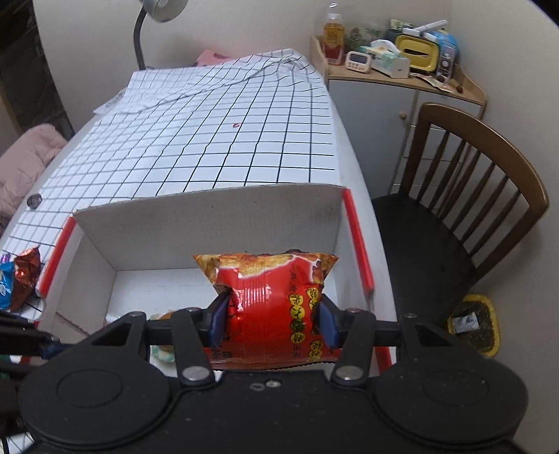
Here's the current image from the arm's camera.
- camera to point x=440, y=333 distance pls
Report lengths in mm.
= 72
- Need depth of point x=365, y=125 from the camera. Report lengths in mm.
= 743
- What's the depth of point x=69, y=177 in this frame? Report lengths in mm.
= 452
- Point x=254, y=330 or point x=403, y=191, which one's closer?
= point x=254, y=330
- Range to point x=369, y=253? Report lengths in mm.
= 288
